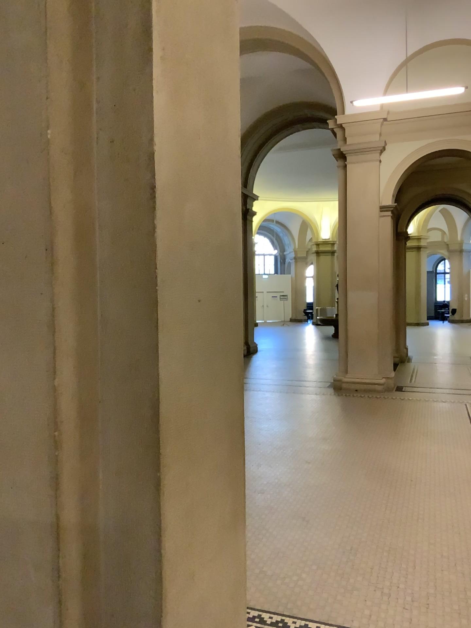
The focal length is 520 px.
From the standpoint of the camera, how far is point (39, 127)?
1246 millimetres

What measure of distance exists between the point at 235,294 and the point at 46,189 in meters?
0.81

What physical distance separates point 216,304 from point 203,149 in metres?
0.49

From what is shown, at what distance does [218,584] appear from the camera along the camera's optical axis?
1725 millimetres

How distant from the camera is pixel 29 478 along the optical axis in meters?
1.28

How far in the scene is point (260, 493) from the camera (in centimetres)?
428

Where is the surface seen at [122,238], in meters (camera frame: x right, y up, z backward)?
(-0.29, 0.18, -1.37)

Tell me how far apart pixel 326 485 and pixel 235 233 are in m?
3.21

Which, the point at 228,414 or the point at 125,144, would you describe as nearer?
the point at 125,144

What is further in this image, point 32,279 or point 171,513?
point 171,513

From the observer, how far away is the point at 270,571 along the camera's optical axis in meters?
3.09

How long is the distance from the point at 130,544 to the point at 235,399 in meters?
0.65

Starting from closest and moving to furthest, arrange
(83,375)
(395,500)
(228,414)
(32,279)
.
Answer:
(32,279) < (83,375) < (228,414) < (395,500)

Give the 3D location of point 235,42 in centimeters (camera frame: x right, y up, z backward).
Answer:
(0, 93, -182)

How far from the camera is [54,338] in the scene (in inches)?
49.0

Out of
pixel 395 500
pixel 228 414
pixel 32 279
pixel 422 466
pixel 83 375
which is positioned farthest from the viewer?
pixel 422 466

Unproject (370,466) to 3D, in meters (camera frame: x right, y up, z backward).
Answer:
(1.26, -1.47, -4.83)

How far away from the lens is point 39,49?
1.24 metres

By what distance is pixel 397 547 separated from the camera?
338cm

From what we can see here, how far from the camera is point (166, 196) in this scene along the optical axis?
1419 mm

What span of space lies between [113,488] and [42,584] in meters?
0.27

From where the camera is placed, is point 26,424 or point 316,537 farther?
point 316,537

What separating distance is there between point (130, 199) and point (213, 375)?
0.65 metres
